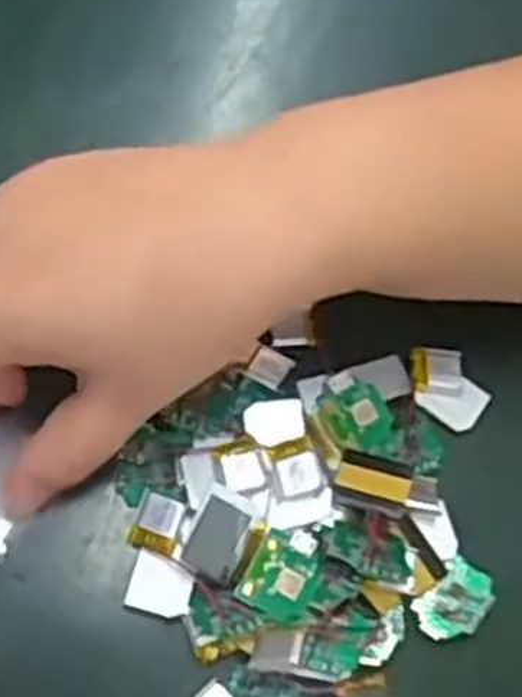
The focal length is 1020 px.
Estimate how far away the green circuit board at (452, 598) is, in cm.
30.9
